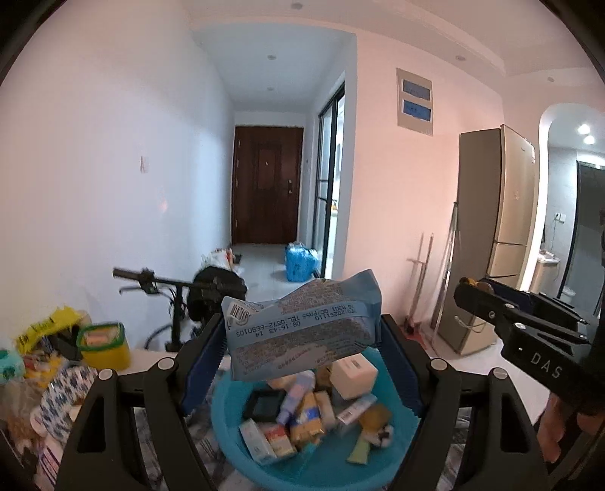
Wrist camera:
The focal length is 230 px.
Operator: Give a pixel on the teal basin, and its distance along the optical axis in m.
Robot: <235, 442>, 0.22 metres
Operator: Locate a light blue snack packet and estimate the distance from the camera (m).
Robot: <303, 332>, 0.10 metres
